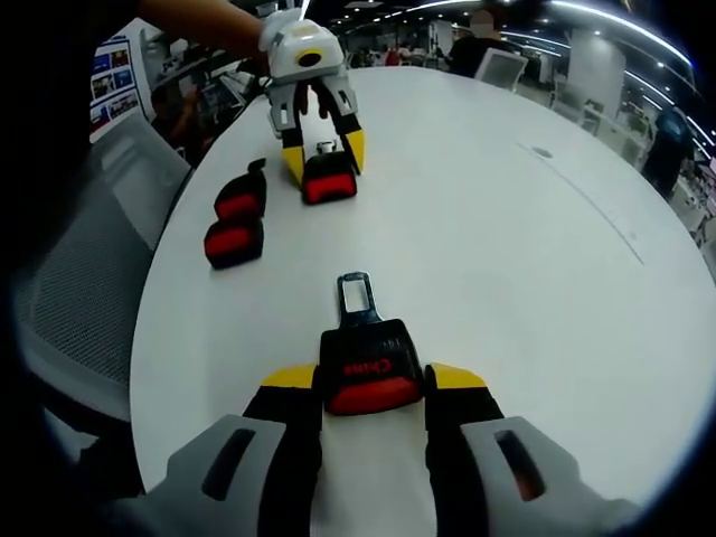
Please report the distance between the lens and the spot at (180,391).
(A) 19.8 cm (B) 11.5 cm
B
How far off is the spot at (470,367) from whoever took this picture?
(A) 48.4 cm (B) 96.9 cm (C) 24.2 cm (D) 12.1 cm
D
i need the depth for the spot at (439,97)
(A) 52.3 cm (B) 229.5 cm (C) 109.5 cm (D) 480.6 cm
A
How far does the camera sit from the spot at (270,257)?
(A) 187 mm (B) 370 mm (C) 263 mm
A
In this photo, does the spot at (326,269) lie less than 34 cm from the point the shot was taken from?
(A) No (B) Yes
B
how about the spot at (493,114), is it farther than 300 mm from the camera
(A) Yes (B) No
A
